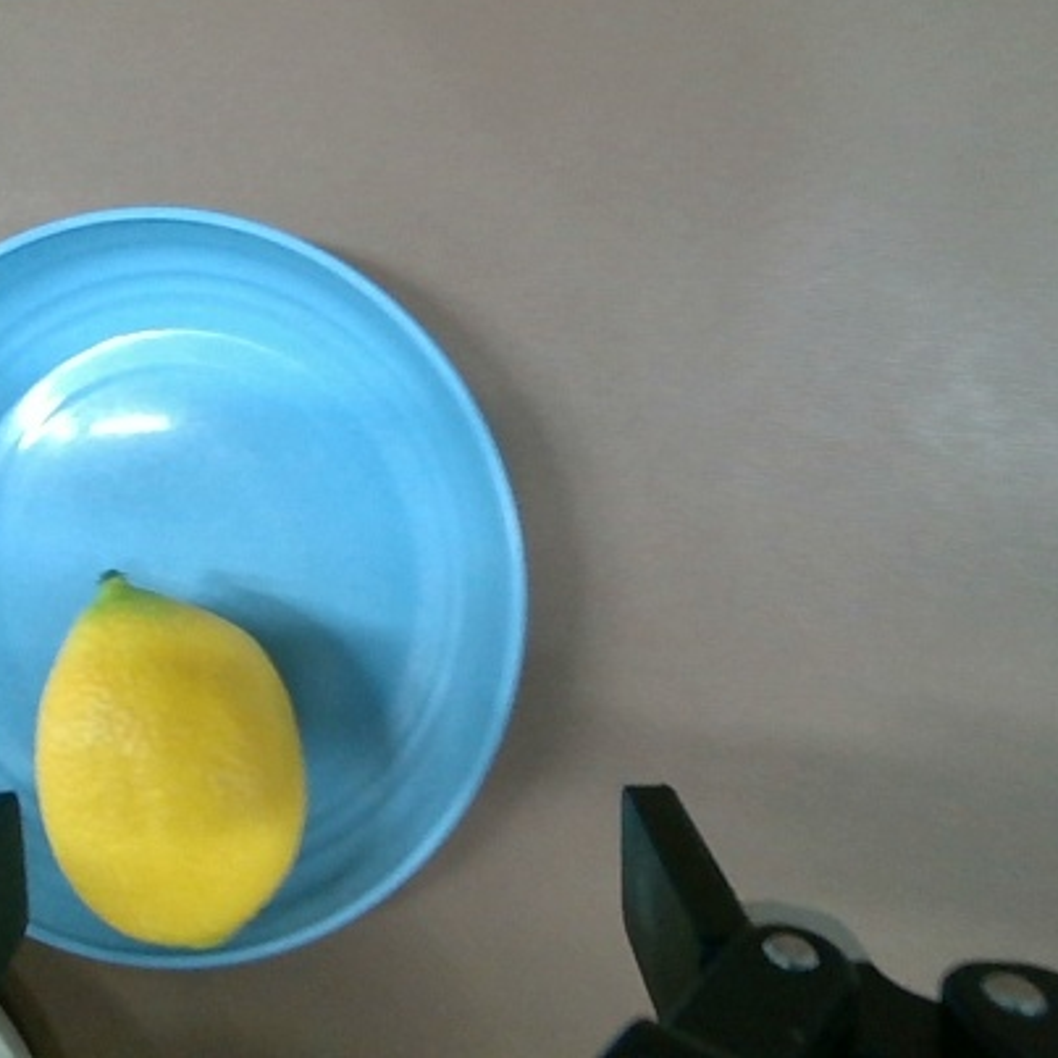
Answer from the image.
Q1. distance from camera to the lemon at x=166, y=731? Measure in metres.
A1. 0.219 metres.

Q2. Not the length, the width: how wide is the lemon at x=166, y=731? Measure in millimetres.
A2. 65 millimetres.

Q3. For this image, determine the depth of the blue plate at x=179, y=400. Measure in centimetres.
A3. 28.0 centimetres.

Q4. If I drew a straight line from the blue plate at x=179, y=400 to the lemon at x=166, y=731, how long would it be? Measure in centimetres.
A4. 9.6 centimetres.

